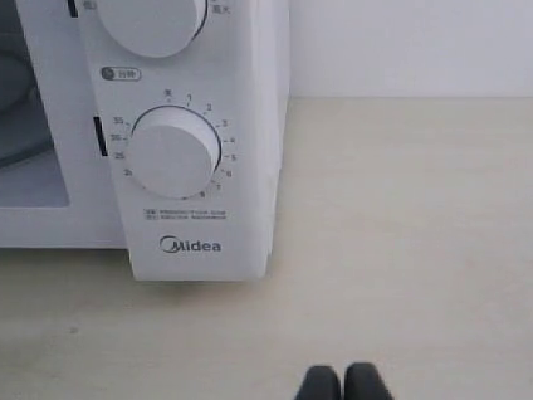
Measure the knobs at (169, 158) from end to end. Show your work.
Real span ≈ 4.9 cm
Edge pixels: (156, 193), (190, 109)
Span in pixels = √((190 − 156)² + (193 − 109)²) = 91 px
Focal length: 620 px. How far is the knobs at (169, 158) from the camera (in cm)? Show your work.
Distance = focal length × real span / span in pixels = 620 × 4.9 / 91 = 33.4 cm
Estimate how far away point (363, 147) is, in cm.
58.4
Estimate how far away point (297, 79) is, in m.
0.667
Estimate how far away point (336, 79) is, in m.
0.668
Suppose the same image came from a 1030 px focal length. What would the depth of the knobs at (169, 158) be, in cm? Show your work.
Distance = focal length × real span / span in pixels = 1030 × 4.9 / 91 = 55.5 cm
